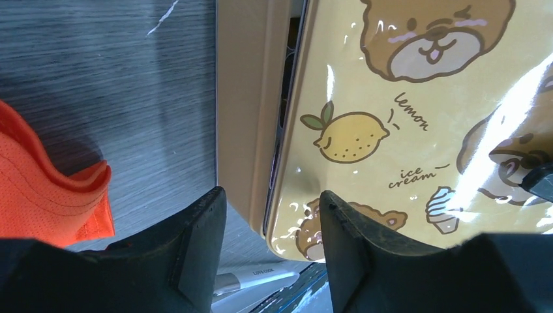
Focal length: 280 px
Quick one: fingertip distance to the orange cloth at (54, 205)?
9.5 centimeters.

